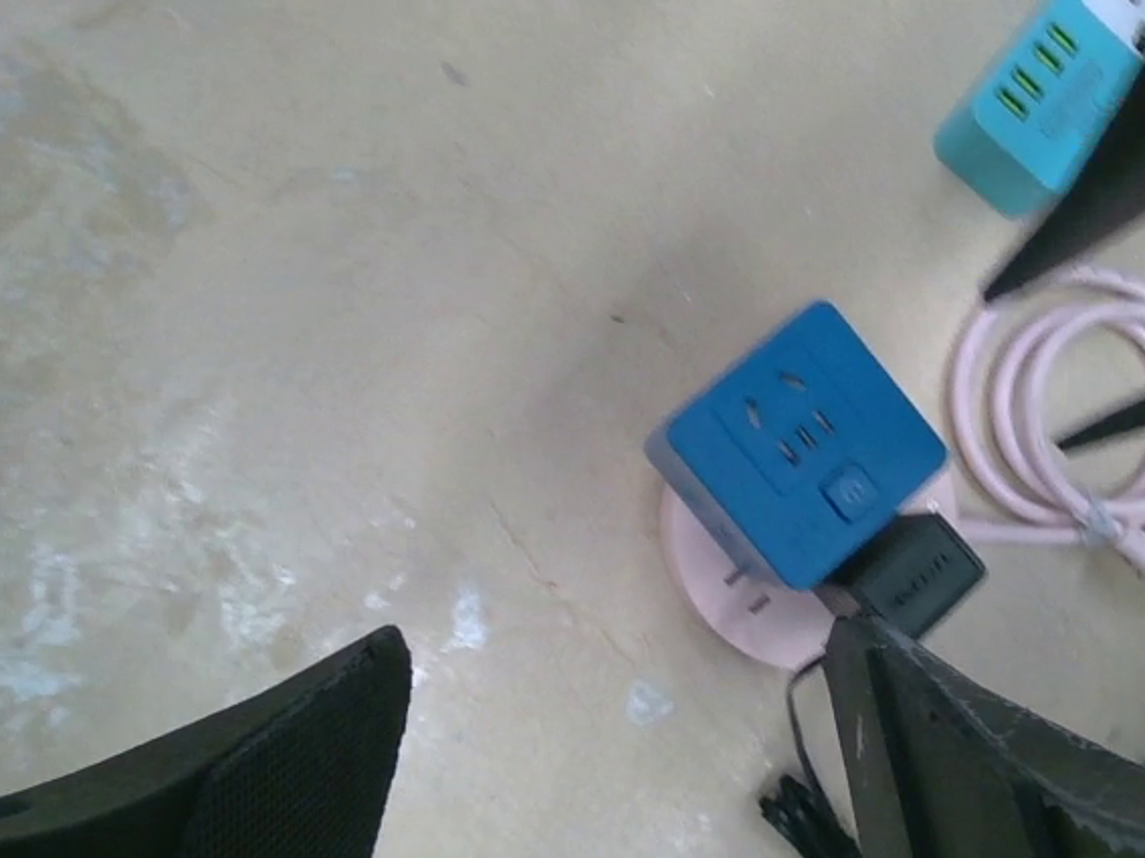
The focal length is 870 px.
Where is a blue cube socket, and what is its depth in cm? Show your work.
Position in the image: (800, 449)
Endpoints: (730, 369), (868, 539)
Size in the image = √((868 − 730)² + (539 − 369)²) = 219 px
Real size ≈ 5.8 cm
Depth = focal length × real size / size in the image = 870 × 5.8 / 219 = 23.0 cm
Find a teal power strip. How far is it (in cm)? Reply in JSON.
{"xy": [1020, 132], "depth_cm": 30.3}
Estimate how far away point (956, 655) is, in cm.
33.2
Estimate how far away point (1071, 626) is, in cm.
33.9
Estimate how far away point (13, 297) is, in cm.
28.4
